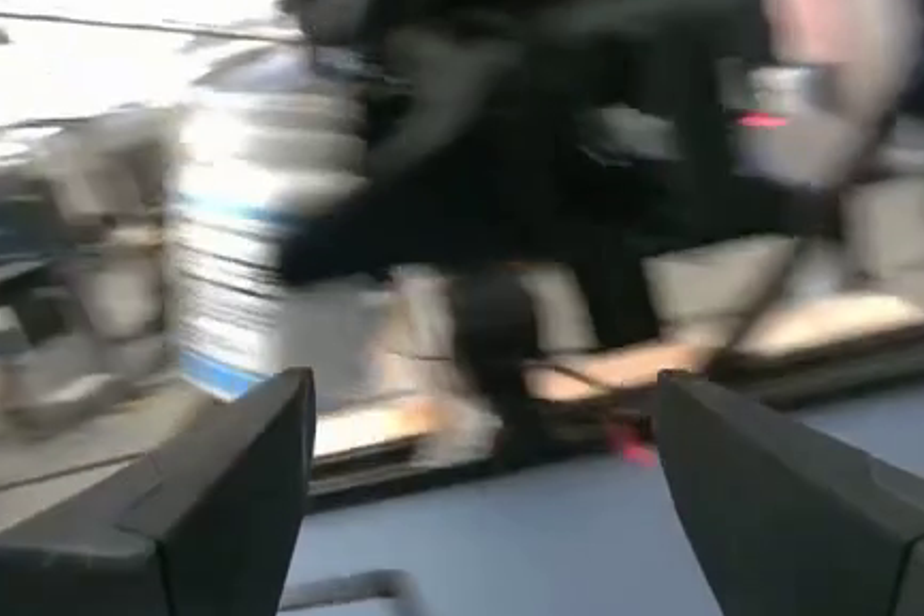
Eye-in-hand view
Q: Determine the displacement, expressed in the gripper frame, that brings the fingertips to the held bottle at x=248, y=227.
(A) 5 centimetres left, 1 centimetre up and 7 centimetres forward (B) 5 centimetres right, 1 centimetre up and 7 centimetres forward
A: (A)
